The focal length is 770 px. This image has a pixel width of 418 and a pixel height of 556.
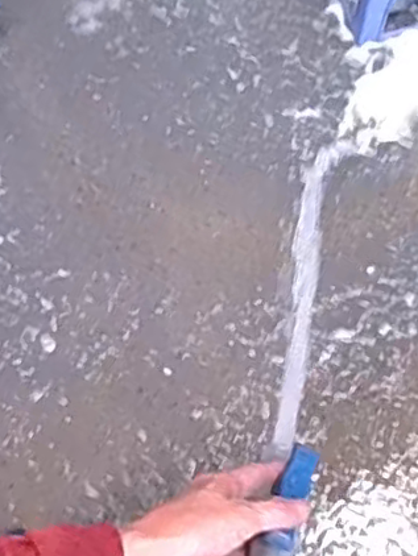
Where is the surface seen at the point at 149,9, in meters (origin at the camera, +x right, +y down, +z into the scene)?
(-0.136, -0.617, 1.751)

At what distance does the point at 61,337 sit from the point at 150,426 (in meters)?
0.245

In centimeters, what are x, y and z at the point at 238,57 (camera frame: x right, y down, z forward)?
(6.5, -49.1, 169.4)

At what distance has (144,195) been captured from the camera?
5.143 ft

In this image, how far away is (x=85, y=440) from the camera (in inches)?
55.37

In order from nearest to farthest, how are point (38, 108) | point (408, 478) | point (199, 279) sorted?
point (408, 478) → point (199, 279) → point (38, 108)

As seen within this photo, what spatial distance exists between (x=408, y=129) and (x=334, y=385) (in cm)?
56.4

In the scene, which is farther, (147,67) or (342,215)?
(147,67)

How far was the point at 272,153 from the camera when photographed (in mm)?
1585

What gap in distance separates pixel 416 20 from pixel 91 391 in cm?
103.3

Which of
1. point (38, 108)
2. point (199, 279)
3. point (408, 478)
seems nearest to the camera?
point (408, 478)

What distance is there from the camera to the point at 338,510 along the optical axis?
1.337 meters

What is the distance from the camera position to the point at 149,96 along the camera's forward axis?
1.658 meters

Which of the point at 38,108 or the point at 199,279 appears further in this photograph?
the point at 38,108

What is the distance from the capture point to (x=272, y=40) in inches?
67.23

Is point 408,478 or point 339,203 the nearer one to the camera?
point 408,478

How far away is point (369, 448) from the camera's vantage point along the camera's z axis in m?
1.370

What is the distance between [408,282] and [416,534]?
457 mm

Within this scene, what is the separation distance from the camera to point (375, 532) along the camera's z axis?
1.319 meters

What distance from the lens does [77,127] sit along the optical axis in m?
1.643

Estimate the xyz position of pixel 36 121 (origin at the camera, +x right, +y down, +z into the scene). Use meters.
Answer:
(-0.372, -0.337, 1.651)

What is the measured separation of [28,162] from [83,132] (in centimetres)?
13.5

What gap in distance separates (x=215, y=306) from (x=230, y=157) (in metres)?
0.329
